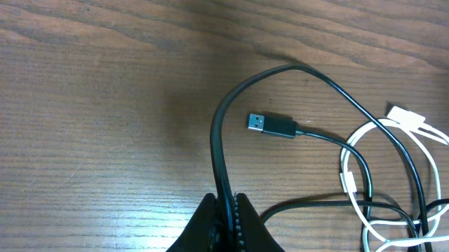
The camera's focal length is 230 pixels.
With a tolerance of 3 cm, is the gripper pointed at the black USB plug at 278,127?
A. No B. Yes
A.
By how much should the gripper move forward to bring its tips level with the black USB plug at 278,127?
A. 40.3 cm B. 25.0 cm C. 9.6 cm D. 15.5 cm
C.
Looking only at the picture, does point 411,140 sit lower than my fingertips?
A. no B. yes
A.
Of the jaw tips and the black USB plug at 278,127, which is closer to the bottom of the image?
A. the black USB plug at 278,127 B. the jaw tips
B.
